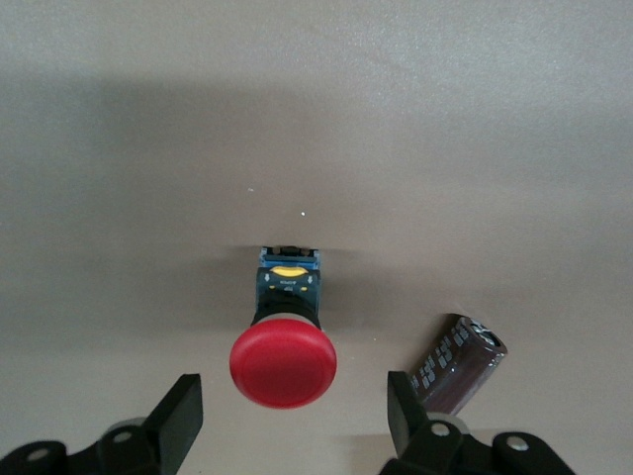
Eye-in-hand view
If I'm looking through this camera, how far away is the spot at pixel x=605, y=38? Roughly 0.173m from the viewpoint.
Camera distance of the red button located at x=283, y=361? It's 0.136m away.
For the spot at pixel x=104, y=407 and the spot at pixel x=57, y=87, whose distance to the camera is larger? The spot at pixel x=104, y=407 is the farther one.
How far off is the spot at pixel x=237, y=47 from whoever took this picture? 0.167m from the camera.
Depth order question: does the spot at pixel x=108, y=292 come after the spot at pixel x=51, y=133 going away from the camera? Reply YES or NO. YES
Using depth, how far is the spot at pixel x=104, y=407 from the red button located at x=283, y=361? Looks like 0.168m.
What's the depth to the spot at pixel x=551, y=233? Maybe 0.208m.
